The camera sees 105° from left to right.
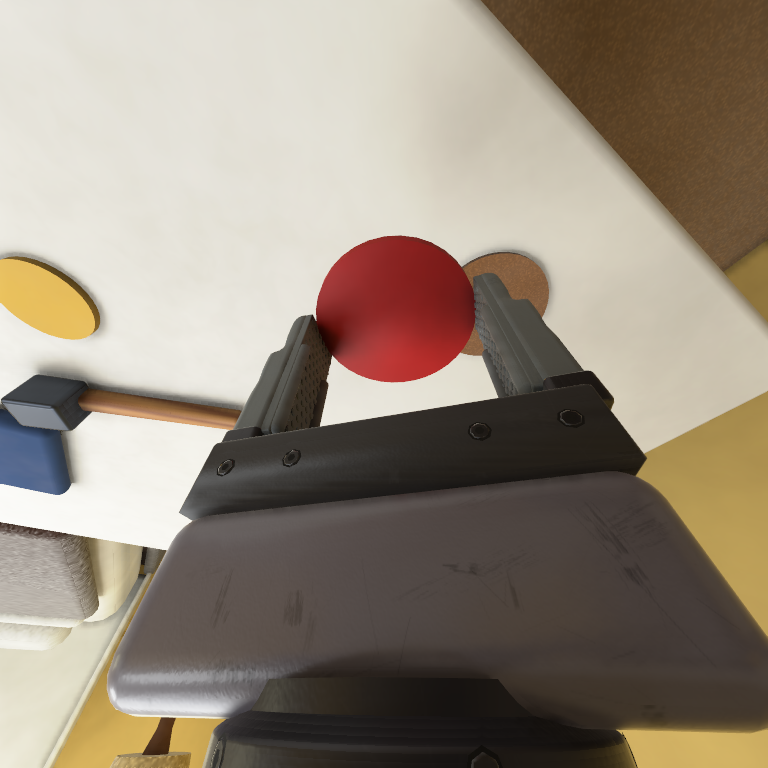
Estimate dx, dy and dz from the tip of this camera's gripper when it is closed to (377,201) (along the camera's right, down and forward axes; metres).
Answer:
(-0.012, -0.127, 0.103)

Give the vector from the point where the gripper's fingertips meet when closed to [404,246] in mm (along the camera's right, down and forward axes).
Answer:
(3, -24, -29)

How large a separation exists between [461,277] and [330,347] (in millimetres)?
75

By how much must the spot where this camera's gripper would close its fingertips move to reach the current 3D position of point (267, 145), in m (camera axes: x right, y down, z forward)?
(-0.098, -0.155, 0.078)

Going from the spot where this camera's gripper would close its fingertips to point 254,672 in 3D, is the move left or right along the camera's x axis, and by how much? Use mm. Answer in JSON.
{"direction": "left", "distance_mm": 24}

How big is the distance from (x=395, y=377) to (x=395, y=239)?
0.247ft

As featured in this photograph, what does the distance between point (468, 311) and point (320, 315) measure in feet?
0.24

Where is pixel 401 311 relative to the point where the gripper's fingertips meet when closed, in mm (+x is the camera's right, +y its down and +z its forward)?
(2, -1, -14)

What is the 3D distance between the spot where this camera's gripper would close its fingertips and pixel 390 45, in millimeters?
199

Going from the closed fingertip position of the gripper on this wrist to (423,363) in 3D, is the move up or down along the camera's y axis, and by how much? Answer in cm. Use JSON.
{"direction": "down", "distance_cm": 2.2}

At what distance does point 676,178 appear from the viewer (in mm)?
835

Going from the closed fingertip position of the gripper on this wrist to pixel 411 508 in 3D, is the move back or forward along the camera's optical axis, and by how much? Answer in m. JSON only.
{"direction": "back", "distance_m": 0.098}

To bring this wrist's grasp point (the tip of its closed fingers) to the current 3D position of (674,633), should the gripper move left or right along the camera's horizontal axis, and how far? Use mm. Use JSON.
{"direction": "right", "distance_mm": 28}

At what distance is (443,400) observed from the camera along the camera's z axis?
41.2cm

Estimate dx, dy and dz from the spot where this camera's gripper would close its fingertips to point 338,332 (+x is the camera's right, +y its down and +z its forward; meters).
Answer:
(-0.029, 0.007, -0.001)

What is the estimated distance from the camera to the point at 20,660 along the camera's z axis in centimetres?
171.7

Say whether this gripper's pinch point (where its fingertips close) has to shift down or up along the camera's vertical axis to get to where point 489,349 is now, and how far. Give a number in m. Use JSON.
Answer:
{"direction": "down", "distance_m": 0.018}

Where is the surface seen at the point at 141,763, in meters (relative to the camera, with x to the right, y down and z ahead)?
(-1.072, 1.677, 1.276)

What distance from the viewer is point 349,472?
0.202ft

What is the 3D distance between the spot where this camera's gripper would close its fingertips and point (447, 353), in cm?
3.4
